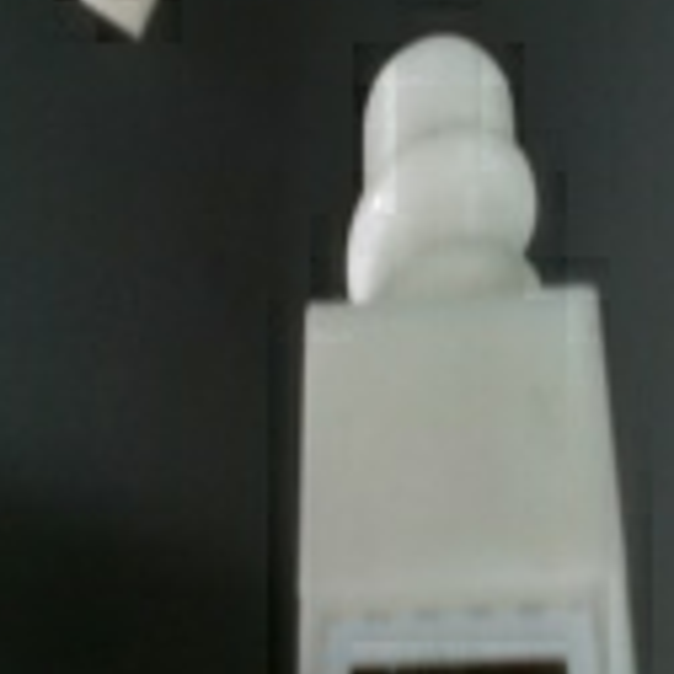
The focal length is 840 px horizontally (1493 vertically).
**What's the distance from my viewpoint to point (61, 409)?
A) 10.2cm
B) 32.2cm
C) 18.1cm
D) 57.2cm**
C

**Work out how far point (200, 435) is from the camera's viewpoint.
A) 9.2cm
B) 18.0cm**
B

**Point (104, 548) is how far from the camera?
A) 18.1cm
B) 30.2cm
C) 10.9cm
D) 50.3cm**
A

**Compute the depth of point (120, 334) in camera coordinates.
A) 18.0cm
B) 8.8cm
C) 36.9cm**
A

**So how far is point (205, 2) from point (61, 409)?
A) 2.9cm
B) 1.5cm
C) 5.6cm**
C

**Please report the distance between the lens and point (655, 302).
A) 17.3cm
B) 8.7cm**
A

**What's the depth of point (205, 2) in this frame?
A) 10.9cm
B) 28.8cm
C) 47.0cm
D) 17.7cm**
D

